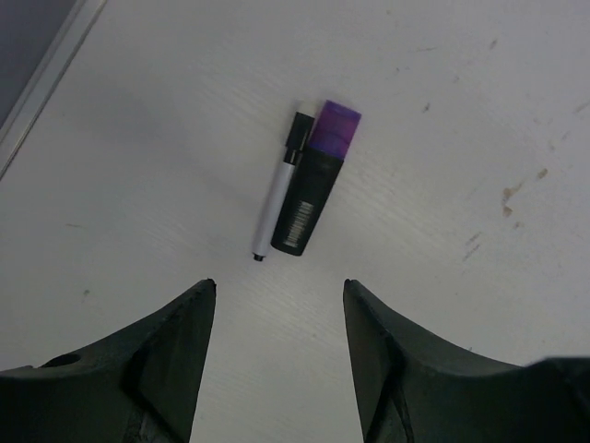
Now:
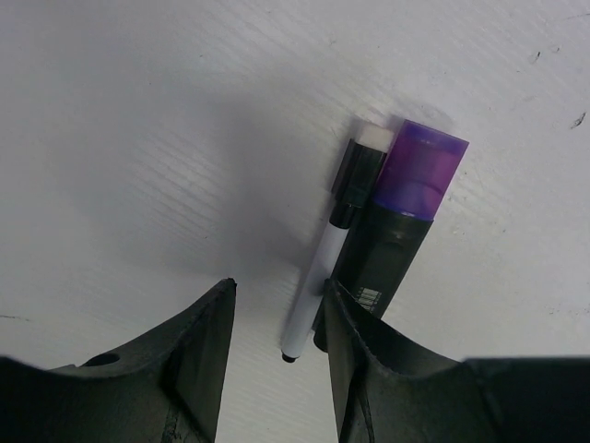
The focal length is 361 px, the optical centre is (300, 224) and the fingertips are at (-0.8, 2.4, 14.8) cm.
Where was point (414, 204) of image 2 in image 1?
[333, 149]
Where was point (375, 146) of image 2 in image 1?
[309, 113]
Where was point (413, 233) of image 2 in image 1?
[333, 165]
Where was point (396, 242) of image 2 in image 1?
[323, 170]
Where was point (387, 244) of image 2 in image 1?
[317, 172]
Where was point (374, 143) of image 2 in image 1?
[308, 112]
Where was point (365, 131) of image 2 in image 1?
[302, 105]
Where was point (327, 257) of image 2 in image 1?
[283, 183]
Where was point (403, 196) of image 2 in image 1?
[325, 142]
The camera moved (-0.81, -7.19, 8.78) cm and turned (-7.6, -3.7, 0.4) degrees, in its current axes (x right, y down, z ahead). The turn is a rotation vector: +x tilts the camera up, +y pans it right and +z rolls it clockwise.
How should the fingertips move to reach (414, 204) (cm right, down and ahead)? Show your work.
In image 1: (333, 149)
Lens distortion: small
Without the rotation = (333, 149) rotated by (7.6, 3.7, -0.4) degrees = (358, 96)
Shift in y = 96 − 204 = -108 px
Pixels from centre = 96 − 224 = -128 px
Depth = (focal length × move down − pixels from centre × move ahead) ÷ shift = (361 × (-7.19) − (-128) × 8.78) ÷ (-108) = (-2595.59 − (-1123.84)) ÷ (-108) = -1471.75 ÷ (-108) = 13.6 cm
Right of the camera = (x − centre x) × depth ÷ focal length = (414 − 300) × 13.6 ÷ 361 = 4.3 cm
Down from the camera = (y − centre y) × depth ÷ focal length = (204 − 224) × 13.6 ÷ 361 = -0.8 cm
Offset = (right, down, depth) − fingertips = (4.3, -0.8, 13.6) − (-0.8, 2.4, 14.8) = (5.1, -3.2, -1.2) cm
Would closing now pinch that exact spot? no
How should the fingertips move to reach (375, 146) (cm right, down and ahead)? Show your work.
In image 1: (309, 113)
Lens distortion: small
Without the rotation = (309, 113) rotated by (7.6, 3.7, -0.4) degrees = (333, 57)
Shift in y = 57 − 146 = -89 px
Pixels from centre = 57 − 224 = -167 px
Depth = (focal length × move down − pixels from centre × move ahead) ÷ shift = (361 × (-7.19) − (-167) × 8.78) ÷ (-89) = (-2595.59 − (-1466.26)) ÷ (-89) = -1129.33 ÷ (-89) = 12.7 cm
Right of the camera = (x − centre x) × depth ÷ focal length = (375 − 300) × 12.7 ÷ 361 = 2.6 cm
Down from the camera = (y − centre y) × depth ÷ focal length = (146 − 224) × 12.7 ÷ 361 = -2.7 cm
Offset = (right, down, depth) − fingertips = (2.6, -2.7, 12.7) − (-0.8, 2.4, 14.8) = (3.4, -5.1, -2.1) cm
Would closing now pinch that exact spot? no
